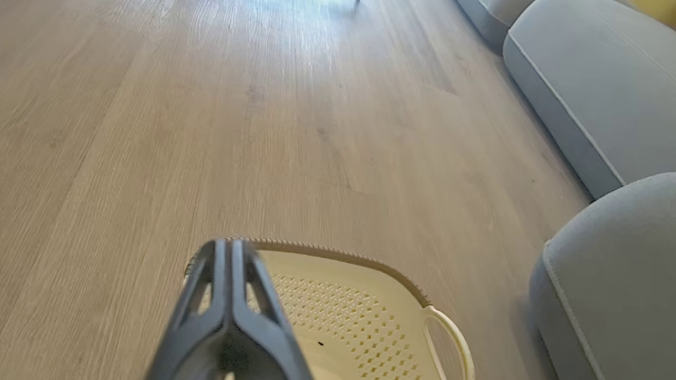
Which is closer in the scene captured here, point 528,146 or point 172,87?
point 172,87

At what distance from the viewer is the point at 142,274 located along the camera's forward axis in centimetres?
59.2

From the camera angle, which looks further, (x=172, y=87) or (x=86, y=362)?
(x=172, y=87)

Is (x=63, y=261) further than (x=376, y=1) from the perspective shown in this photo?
No

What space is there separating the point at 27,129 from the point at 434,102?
1062mm

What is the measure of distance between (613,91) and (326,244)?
38.72 inches

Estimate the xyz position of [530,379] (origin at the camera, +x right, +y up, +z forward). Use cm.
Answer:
(29.9, -30.2, 79.7)

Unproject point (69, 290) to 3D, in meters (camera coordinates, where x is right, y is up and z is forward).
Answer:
(-0.337, -0.128, 0.527)

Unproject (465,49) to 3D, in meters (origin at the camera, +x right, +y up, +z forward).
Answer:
(0.457, 0.523, 1.843)

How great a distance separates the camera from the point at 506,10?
1.928 m

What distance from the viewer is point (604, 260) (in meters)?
0.736

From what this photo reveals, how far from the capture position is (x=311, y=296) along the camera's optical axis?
588 mm

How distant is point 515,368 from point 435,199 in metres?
0.367

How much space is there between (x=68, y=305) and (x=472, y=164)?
98.8cm

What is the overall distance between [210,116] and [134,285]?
42.4 cm

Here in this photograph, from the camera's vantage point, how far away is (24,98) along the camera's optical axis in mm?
706

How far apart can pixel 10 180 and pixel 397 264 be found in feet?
2.095

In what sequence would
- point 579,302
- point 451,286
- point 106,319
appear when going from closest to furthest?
point 106,319
point 579,302
point 451,286

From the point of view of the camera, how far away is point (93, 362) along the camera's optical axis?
48.5cm

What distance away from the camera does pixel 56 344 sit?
1.564 ft

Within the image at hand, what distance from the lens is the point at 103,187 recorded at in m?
0.659

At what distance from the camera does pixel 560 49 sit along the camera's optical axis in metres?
1.583

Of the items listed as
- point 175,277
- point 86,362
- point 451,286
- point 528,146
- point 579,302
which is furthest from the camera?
point 528,146
